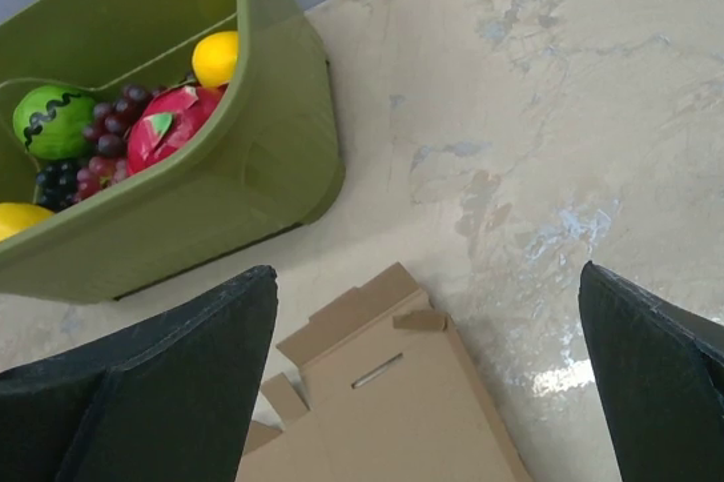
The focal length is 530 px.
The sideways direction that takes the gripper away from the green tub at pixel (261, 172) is right.
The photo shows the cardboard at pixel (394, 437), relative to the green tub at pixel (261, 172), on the right.
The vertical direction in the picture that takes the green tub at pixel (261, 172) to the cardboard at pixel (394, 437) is down.
